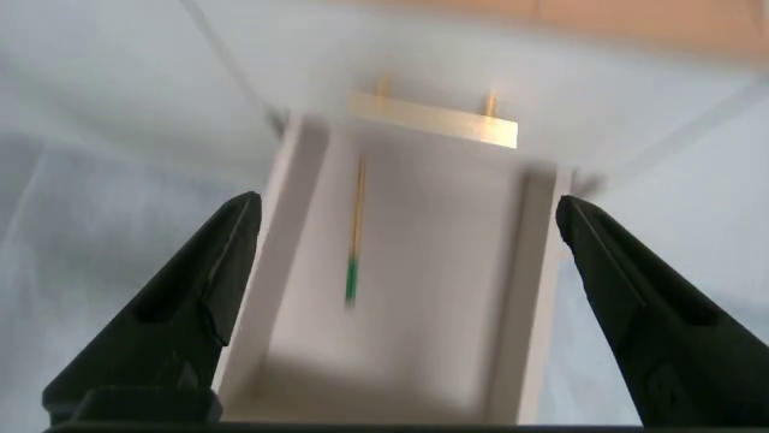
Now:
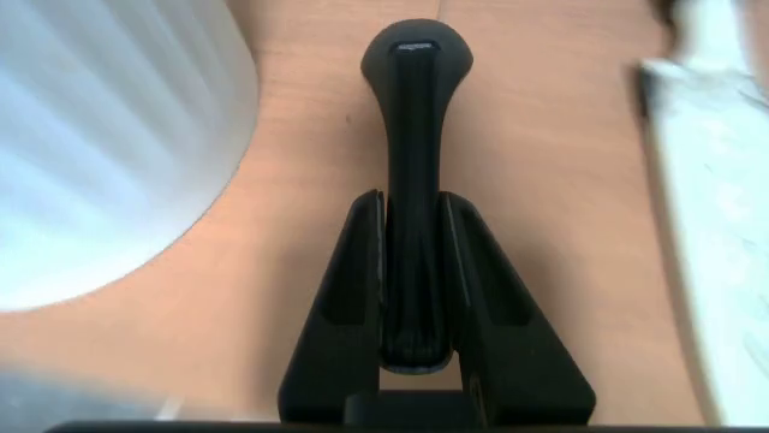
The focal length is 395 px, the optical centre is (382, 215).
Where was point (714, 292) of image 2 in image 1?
out of view
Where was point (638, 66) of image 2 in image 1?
out of view
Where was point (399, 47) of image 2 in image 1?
out of view
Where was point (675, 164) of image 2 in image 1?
out of view
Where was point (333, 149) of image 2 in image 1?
out of view
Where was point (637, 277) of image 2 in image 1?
out of view
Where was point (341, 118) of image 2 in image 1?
out of view
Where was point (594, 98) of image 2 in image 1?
out of view
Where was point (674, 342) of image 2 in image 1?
out of view
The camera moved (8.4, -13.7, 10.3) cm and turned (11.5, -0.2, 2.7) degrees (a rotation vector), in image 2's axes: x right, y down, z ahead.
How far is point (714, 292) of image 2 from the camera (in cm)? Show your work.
Match in image 1: out of view, so can't triangulate
Depth ≈ 12.5 cm
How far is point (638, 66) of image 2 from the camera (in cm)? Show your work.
Match in image 1: out of view, so can't triangulate
Depth ≈ 17.7 cm
